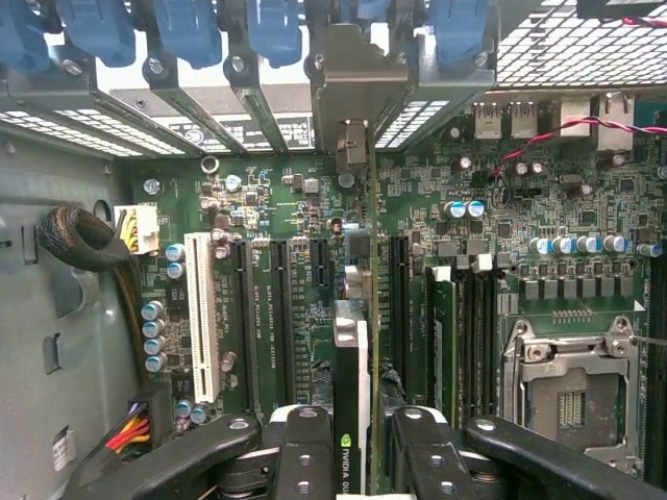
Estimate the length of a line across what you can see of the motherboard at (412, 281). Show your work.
Actual size ≈ 27.6 cm
Edges: (141, 256), (650, 304)
Size in the image = √((650 - 141)² + (304 - 256)²) = 511 px
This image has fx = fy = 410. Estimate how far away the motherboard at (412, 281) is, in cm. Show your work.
Distance from the camera = focal length × actual size / size in the image = 410 × 27.6 / 511 = 22.1 cm
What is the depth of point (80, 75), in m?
0.101
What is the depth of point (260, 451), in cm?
9.1
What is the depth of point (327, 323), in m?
0.219
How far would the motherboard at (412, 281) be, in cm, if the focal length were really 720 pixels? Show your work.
Distance from the camera = focal length × actual size / size in the image = 720 × 27.6 / 511 = 38.9 cm
